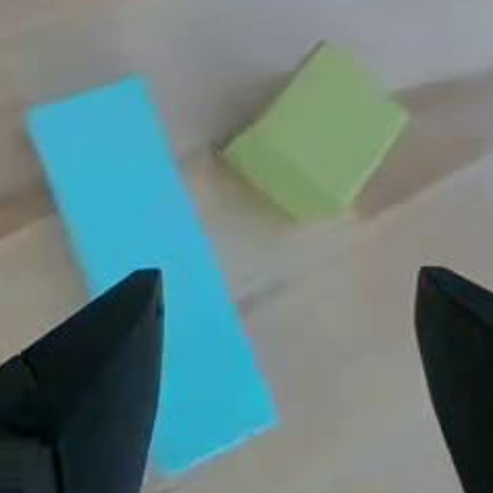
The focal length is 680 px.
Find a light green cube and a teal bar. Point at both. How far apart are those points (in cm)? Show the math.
Light green cube: at (315, 134), depth ≈ 15.9 cm
Teal bar: at (173, 248), depth ≈ 15.7 cm
Gap in the image plane ≈ 4.2 cm
Depth gap = 15.9 - 15.7 = 0.2 cm
Straight-line distance = √(gap in the image plane² + depth gap²) = √(4.2² + 0.2²) = 4.2 cm
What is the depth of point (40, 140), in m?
0.155
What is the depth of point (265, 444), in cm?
17.3
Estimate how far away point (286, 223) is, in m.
0.186
